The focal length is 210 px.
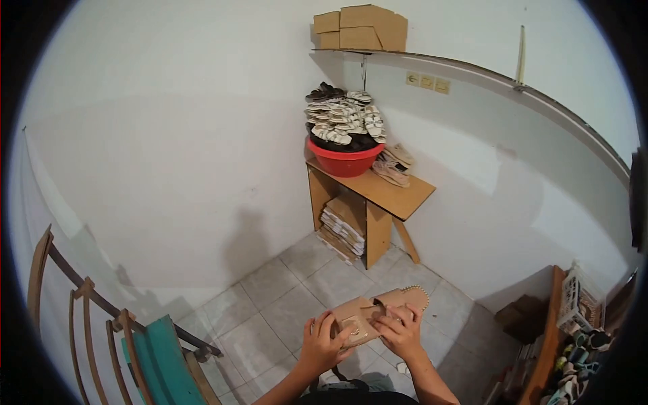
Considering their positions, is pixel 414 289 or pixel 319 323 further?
pixel 414 289

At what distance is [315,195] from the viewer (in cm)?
162.5

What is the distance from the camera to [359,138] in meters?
1.083

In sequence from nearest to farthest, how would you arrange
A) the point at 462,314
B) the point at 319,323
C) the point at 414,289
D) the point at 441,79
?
the point at 319,323 → the point at 414,289 → the point at 441,79 → the point at 462,314

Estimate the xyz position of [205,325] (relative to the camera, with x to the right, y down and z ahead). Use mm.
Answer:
(-905, 911, 1112)

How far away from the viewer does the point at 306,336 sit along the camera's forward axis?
1.136 feet

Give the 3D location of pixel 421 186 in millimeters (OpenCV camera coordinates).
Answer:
(540, -80, 1129)

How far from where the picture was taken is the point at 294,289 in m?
1.442

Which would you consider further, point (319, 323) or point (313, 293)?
point (313, 293)

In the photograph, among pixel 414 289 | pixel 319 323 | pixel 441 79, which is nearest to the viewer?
pixel 319 323

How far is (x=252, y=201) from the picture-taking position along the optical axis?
1298mm

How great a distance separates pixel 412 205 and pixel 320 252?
91.1 centimetres

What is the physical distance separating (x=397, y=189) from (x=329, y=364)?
980mm

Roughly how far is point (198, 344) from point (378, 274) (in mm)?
1365

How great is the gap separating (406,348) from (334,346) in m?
0.135

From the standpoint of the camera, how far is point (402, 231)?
4.957ft

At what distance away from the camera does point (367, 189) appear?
3.794 feet

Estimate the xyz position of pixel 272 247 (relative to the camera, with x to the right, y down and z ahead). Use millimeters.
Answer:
(-445, 370, 1552)

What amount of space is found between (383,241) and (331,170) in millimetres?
667

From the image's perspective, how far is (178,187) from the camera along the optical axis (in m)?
1.203

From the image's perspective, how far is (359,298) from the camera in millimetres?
373

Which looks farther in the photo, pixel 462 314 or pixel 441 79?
pixel 462 314

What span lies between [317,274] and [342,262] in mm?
220
